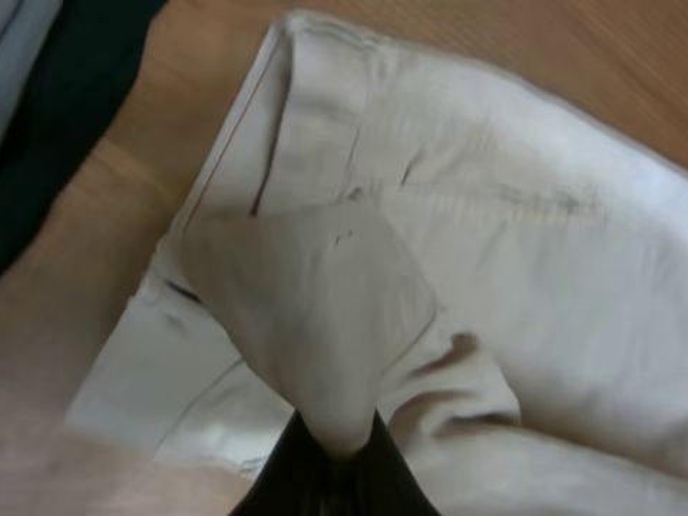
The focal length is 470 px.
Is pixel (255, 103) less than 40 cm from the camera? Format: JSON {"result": true}
